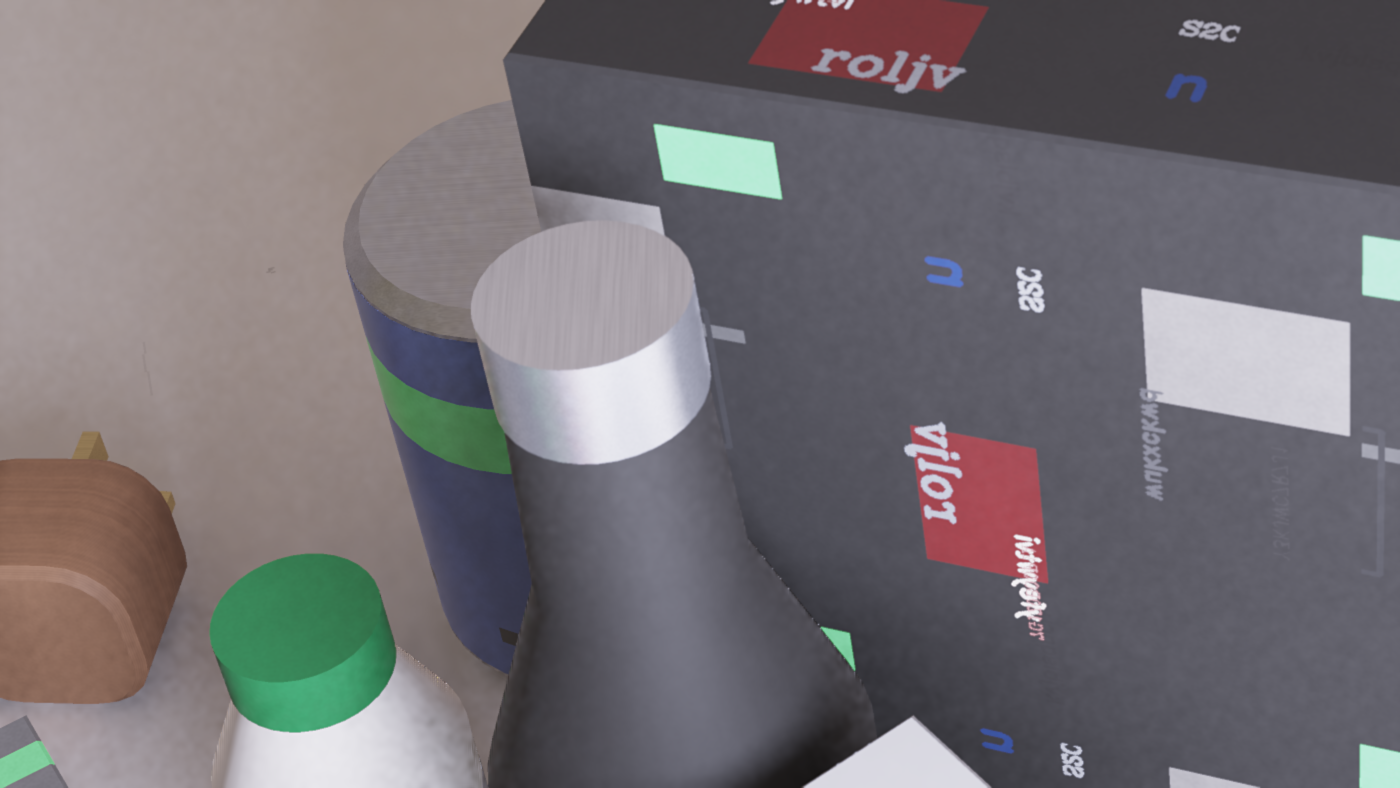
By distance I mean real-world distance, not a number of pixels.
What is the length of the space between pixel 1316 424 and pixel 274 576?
0.658 feet

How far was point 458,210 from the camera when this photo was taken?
24.85 inches

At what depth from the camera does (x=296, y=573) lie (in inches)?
21.65

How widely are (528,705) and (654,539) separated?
0.043 m

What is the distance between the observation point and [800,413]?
0.470 metres

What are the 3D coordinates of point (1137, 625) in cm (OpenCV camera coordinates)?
(6.5, 3.5, 47.2)

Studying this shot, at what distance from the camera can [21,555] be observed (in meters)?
0.672

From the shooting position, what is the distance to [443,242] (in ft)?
2.049

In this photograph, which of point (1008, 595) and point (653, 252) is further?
point (1008, 595)

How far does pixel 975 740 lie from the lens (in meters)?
0.507

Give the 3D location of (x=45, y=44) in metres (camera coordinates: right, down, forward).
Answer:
(-0.184, -0.098, 0.888)

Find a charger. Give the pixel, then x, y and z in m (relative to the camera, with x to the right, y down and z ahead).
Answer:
[83,576], at (-0.130, 0.039, 0.669)

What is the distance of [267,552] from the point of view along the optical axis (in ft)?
2.383

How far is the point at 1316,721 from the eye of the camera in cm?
47.1

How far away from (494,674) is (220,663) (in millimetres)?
156

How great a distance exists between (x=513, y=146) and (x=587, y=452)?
233 millimetres

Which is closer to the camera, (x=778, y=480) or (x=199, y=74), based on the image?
(x=778, y=480)

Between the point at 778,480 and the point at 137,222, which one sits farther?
the point at 137,222
